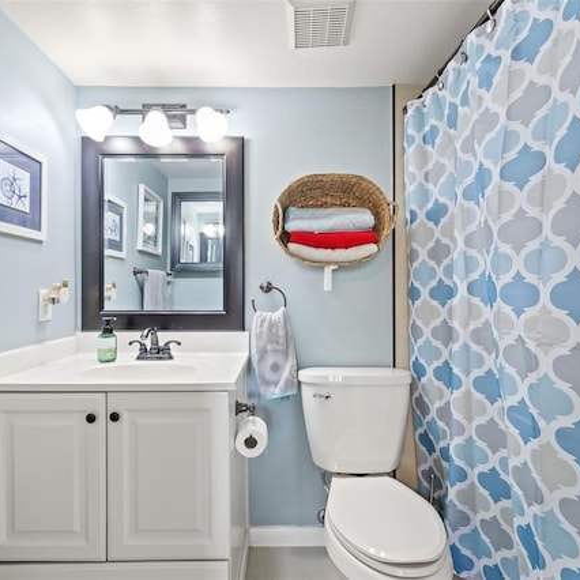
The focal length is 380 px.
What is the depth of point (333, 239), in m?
1.671
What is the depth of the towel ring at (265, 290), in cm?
175.4
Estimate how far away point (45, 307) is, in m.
1.497
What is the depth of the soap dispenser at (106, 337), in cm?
154.6
